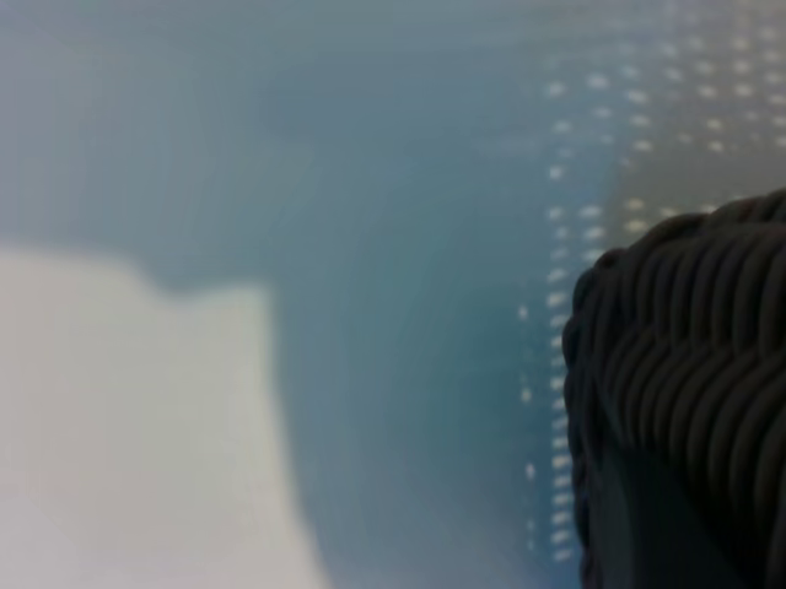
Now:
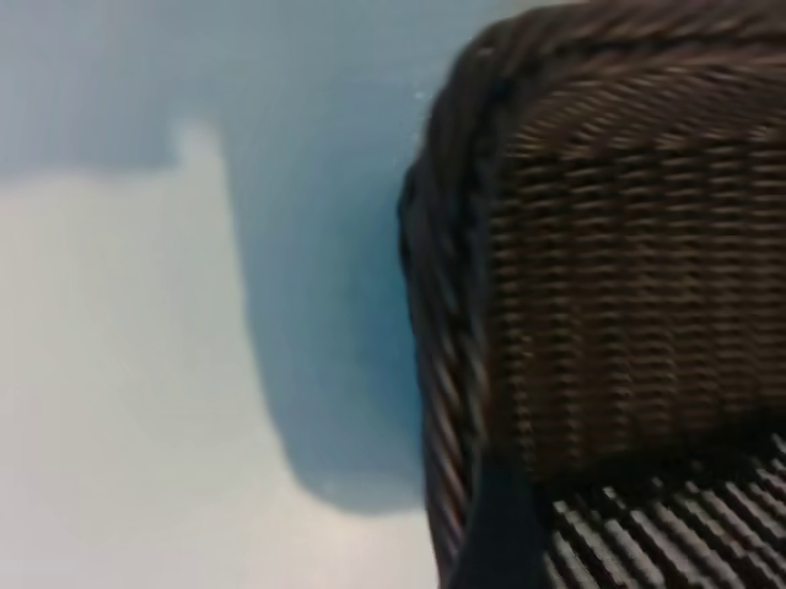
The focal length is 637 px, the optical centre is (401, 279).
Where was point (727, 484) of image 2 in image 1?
out of view
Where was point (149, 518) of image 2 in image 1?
out of view
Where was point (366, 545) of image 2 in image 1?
out of view
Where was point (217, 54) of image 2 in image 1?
out of view
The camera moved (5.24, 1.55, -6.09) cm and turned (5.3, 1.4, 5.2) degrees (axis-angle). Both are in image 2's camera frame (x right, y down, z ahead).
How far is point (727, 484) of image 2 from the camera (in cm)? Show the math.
Match in image 1: out of view, so can't triangulate
Estimated depth ≈ 25.3 cm
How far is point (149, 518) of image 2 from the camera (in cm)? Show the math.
Match in image 1: out of view, so can't triangulate
Estimated depth ≈ 20.2 cm
